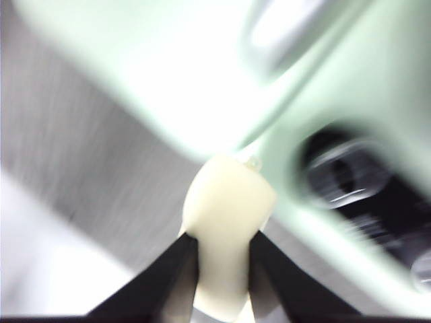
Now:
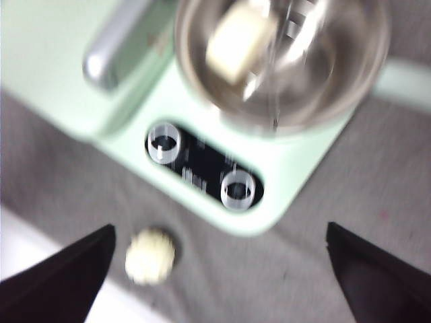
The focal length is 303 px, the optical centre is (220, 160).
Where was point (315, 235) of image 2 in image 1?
out of view
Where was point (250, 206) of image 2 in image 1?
out of view
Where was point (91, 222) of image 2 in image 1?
hidden
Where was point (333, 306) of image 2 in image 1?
out of view
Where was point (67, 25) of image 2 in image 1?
out of view
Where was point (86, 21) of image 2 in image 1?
out of view
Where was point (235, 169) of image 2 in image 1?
out of view
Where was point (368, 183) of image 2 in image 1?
out of view
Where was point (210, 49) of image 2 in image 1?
out of view
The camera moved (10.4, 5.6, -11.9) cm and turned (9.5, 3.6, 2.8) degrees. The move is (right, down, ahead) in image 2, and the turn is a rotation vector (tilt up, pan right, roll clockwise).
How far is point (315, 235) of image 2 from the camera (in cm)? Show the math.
Same point in image 1: out of view, so can't triangulate
Estimated depth ≈ 34.9 cm
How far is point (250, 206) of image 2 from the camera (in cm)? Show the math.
Same point in image 1: out of view, so can't triangulate
Estimated depth ≈ 30.0 cm
